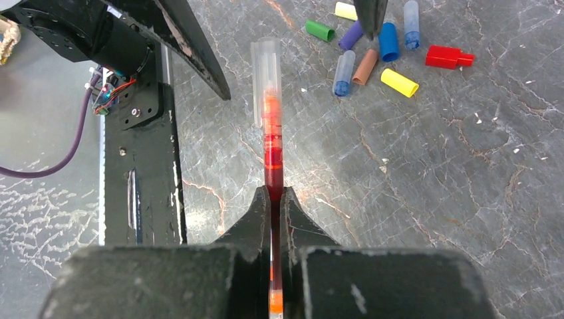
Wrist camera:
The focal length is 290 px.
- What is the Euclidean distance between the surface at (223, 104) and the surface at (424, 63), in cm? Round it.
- 20 centimetres
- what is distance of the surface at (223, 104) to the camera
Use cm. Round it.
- 32 centimetres
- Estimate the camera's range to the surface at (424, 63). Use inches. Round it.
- 10 inches
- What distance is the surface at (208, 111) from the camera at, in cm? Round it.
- 33 centimetres
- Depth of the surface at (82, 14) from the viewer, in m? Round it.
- 0.29 metres
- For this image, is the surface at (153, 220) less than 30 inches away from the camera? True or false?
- true
